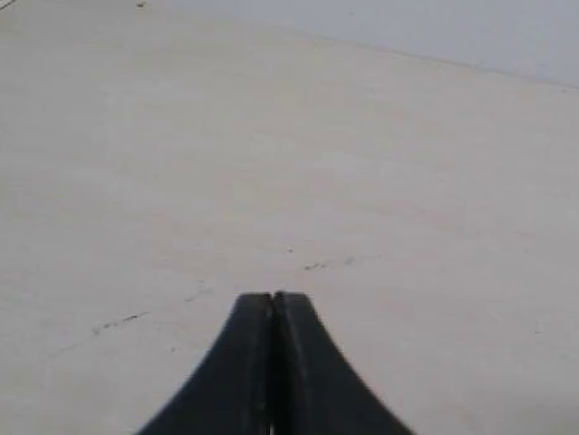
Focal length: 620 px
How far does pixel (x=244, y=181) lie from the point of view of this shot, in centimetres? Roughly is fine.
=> Approximately 43 cm.
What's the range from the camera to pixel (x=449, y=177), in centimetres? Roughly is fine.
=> Somewhere near 48 cm.
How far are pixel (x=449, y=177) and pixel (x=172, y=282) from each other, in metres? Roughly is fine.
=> About 0.24 m, straight-line.
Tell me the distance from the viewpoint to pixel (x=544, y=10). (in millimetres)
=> Depth: 594 mm.
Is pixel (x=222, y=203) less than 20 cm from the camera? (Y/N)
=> N
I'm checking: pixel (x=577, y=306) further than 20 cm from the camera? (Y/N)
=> Y
